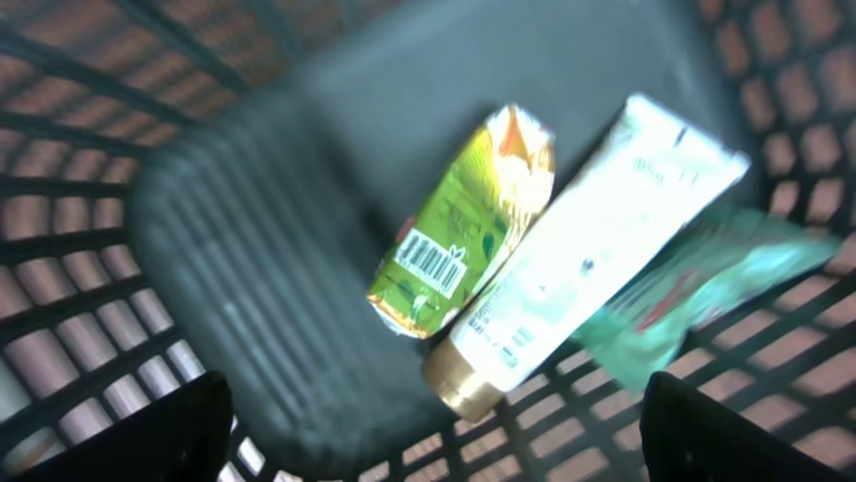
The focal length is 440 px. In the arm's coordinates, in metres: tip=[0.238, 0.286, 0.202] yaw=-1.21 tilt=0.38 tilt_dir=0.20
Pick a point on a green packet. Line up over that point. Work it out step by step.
Green packet: at (488, 200)
Where the gripper would land: (411, 287)
Offset right in the image ≈ 0.042 m
Offset up in the image ≈ 0.046 m
Image right, in the arm's axes = (cos(yaw), sin(yaw)) = (cos(-1.21), sin(-1.21)) = (0.353, -0.936)
Image up, in the arm's axes = (-sin(yaw), cos(yaw)) = (0.936, 0.353)
Move = offset right × image right + offset up × image up = 0.042 × (0.353, -0.936) + 0.046 × (0.936, 0.353) = (0.058, -0.023) m
New position = tip + move = (0.238, 0.286) + (0.058, -0.023) = (0.296, 0.263) m
Length of the move = √(0.058² + (-0.023)²) = 0.062 m
Already lined up (within 0.02 m)? 0.062 ≥ 0.02, so no
